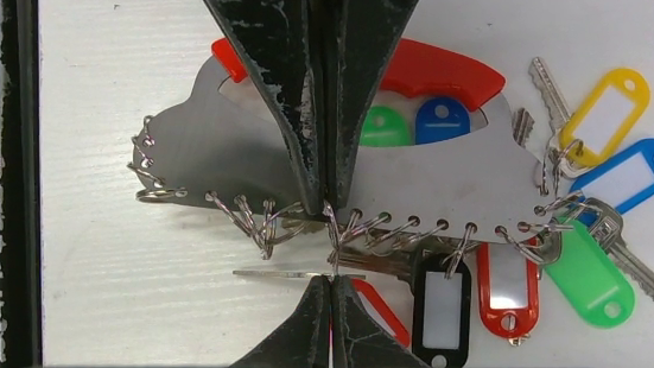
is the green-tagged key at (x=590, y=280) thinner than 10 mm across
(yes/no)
no

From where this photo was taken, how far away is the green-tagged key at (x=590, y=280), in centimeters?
18.4 cm

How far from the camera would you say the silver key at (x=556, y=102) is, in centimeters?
19.3 cm

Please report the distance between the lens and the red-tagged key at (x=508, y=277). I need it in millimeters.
182 mm

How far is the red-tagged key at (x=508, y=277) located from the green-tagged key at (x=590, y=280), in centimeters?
3.4 cm

